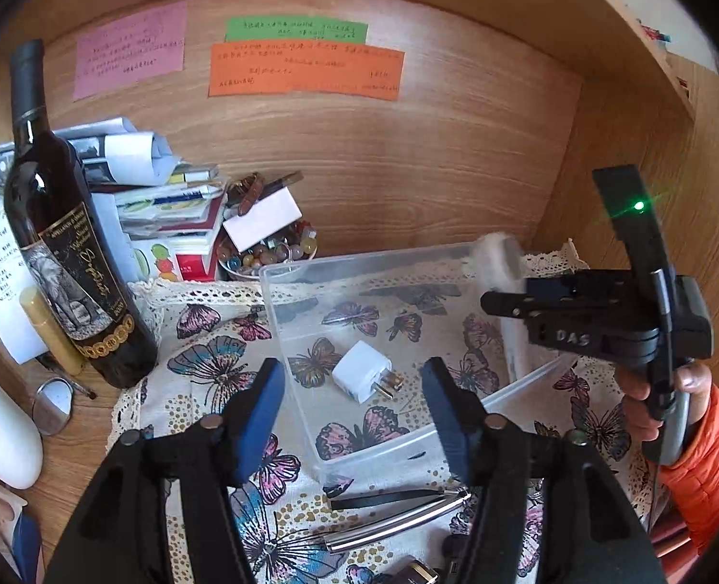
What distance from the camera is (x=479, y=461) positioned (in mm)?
65

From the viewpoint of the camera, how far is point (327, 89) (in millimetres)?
256

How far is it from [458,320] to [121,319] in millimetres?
320

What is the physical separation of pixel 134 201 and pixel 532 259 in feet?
1.631

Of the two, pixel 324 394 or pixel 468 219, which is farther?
pixel 468 219

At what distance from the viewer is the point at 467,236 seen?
17.21 inches

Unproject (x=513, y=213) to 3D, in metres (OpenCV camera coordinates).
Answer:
(0.255, -0.130, 0.428)

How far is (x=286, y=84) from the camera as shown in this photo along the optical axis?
0.241 metres

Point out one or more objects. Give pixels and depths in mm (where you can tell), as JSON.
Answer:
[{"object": "small round mirror", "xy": [53, 405]}, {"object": "white plug", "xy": [362, 379], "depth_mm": 205}, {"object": "metal pen", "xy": [393, 527], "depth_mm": 141}, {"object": "dark wine bottle", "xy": [74, 277]}, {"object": "clear plastic box", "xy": [354, 263]}, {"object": "butterfly cloth", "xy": [210, 364], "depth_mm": 217}]

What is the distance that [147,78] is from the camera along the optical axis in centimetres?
18.2

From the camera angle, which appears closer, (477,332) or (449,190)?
(477,332)

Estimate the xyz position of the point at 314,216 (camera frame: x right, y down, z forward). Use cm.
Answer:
(-5.5, -9.3, 35.1)

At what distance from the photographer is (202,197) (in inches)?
7.99

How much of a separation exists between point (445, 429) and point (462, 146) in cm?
36.0

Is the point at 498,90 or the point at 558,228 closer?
the point at 498,90

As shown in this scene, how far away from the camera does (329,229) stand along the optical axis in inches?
14.53

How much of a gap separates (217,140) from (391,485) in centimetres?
35.4

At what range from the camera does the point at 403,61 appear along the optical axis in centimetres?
24.9
